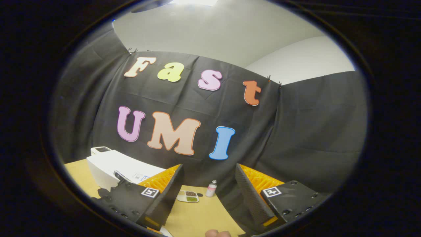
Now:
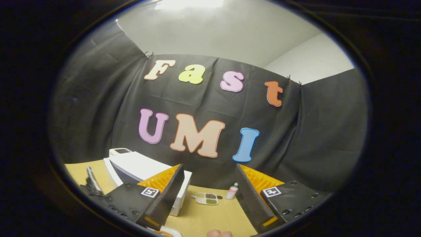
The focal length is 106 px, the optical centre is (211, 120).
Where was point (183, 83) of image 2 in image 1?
[161, 80]
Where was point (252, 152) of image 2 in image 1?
[229, 151]
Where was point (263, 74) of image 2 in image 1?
[242, 74]
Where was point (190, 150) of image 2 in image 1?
[167, 148]
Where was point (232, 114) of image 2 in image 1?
[208, 112]
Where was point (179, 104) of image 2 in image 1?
[156, 102]
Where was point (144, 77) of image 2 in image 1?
[124, 74]
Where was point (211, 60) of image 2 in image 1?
[191, 58]
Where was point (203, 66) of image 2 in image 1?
[183, 65]
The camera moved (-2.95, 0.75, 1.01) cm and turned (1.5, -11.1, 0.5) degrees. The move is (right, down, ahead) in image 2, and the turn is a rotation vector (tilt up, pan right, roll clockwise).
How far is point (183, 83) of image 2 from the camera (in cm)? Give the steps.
Match in image 1: (161, 80)
Lens distortion: too large to triangulate
Estimated depth ≈ 85.7 cm
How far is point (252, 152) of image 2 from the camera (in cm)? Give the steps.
Match in image 1: (229, 151)
Lens distortion: too large to triangulate
Estimated depth ≈ 76.4 cm
